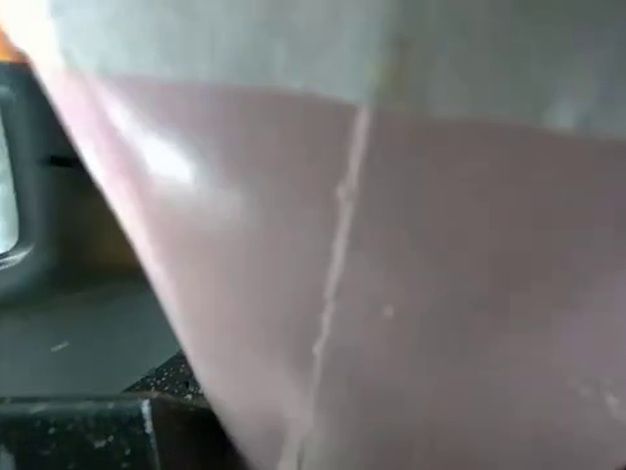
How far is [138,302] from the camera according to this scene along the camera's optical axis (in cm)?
38.5

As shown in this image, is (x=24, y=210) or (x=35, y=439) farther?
(x=24, y=210)

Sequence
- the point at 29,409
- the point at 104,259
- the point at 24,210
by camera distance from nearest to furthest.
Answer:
the point at 29,409, the point at 24,210, the point at 104,259

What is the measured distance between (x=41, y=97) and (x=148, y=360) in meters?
0.253

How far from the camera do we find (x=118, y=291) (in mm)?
388

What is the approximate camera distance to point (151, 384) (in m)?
0.060

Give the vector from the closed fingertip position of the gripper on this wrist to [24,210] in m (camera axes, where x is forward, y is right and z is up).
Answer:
(0.097, -0.152, 0.033)

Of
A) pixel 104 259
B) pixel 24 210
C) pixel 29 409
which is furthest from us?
pixel 104 259

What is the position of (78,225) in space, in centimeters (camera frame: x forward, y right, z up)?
(22.8, -13.2, 0.5)

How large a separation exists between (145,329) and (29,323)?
0.417 ft

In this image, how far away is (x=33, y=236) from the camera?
20.8 cm

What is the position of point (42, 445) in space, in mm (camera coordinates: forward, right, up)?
(34, -23, -18)

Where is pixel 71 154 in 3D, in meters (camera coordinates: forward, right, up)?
(0.227, -0.136, 0.045)

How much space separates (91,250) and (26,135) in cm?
7.1

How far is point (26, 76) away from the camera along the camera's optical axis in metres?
0.218

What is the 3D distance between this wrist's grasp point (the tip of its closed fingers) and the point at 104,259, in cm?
19.6

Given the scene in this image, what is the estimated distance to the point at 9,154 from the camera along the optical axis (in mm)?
207

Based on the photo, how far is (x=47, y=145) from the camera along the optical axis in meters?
0.216

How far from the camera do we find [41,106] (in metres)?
0.218

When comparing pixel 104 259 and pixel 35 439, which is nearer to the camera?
pixel 35 439

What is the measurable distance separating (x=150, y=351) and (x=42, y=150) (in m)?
0.228

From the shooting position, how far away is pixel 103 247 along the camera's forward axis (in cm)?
25.0

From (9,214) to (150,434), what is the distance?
8.81 inches

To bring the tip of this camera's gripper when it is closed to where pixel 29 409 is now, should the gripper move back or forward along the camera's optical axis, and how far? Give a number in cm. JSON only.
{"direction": "back", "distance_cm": 7.6}

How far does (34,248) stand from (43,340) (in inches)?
9.61
